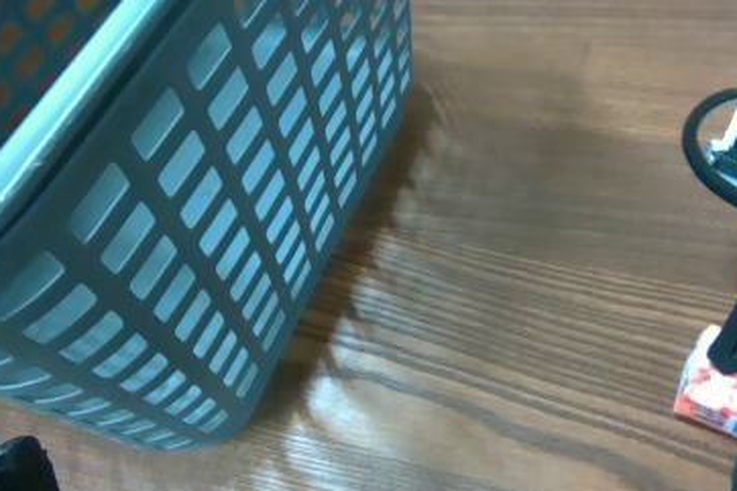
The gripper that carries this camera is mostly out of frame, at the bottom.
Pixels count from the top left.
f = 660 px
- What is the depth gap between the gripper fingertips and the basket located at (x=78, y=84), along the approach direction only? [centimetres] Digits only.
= 11.1
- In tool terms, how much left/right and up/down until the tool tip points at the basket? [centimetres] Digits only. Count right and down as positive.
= [-8.8, -3.0]
